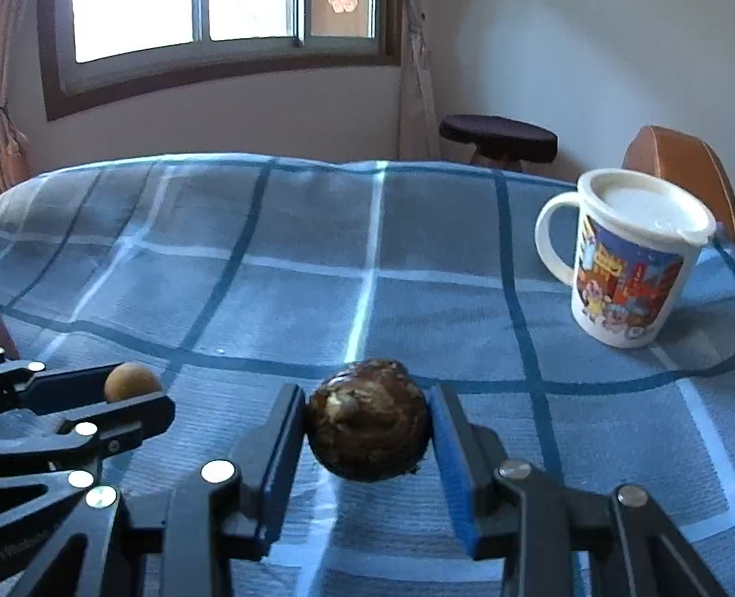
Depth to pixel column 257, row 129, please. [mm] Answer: 1485 mm.
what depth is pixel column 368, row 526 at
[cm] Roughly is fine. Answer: That's 14 cm.
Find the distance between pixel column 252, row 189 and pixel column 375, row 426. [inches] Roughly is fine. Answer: Somewhere around 11 in.
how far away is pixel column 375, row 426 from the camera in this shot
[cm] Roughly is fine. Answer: I'd estimate 11 cm.
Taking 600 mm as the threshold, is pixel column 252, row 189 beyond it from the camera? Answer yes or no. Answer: no
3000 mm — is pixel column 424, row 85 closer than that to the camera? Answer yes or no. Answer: yes
